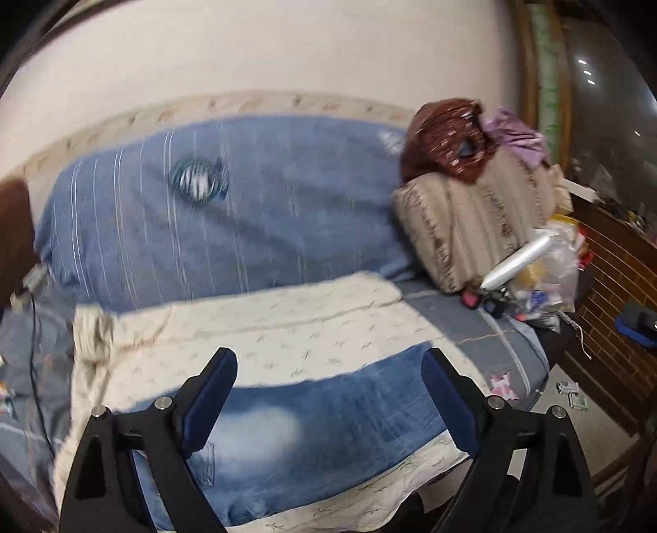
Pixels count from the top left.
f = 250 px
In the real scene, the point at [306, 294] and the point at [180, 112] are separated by 74.2 centimeters, point to point.
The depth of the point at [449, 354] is 45.9 centimeters.
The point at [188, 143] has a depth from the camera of 49.8 centimeters.
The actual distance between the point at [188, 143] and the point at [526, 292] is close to 96.6 centimeters.
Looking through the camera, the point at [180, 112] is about 59.3 centimeters away.
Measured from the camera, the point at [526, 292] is 52.1 centimeters away.
